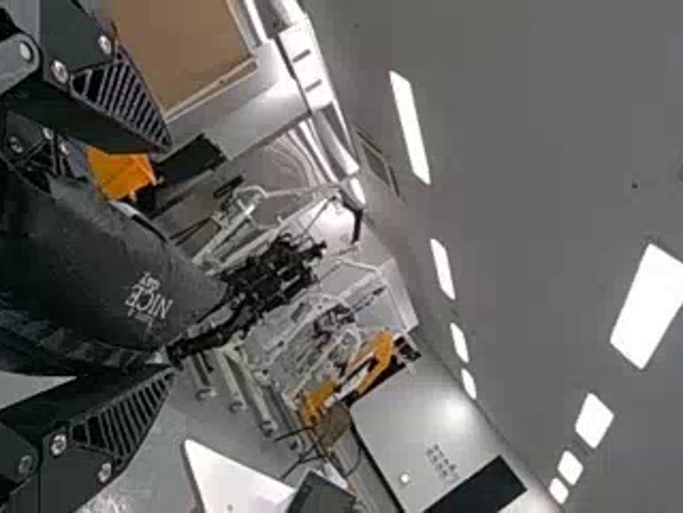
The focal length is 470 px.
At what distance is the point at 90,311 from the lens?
14.1cm

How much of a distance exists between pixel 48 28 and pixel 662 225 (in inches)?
113.53

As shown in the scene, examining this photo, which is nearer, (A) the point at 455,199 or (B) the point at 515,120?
(B) the point at 515,120

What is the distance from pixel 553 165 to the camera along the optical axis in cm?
290.0

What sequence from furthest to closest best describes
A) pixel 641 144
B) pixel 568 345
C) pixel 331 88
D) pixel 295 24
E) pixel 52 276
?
pixel 331 88
pixel 295 24
pixel 568 345
pixel 641 144
pixel 52 276

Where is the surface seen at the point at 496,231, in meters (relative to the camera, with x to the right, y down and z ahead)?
(1.395, -0.221, 4.214)

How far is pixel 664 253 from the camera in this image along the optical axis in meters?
2.448

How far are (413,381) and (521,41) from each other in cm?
680.8

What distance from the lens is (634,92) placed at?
2101 millimetres

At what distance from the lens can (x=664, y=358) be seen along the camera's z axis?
3091mm

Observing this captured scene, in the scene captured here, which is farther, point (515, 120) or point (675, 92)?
point (515, 120)

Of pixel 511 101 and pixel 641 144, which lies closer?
pixel 641 144

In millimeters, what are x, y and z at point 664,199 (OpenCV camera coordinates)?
(1592, -279, 2299)

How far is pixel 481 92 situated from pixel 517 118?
34.1cm

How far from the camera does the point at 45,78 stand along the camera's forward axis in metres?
0.117

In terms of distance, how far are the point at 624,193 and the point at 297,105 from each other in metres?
3.984

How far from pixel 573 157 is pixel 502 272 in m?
2.060

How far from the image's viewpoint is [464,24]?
288.7 centimetres

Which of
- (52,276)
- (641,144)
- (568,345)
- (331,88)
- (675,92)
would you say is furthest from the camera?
(331,88)

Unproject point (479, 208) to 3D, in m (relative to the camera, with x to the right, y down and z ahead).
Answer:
(1.248, -0.436, 4.236)

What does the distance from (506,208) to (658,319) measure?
4.487 ft

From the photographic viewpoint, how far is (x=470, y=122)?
3.492 m

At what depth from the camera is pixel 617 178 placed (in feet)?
8.184
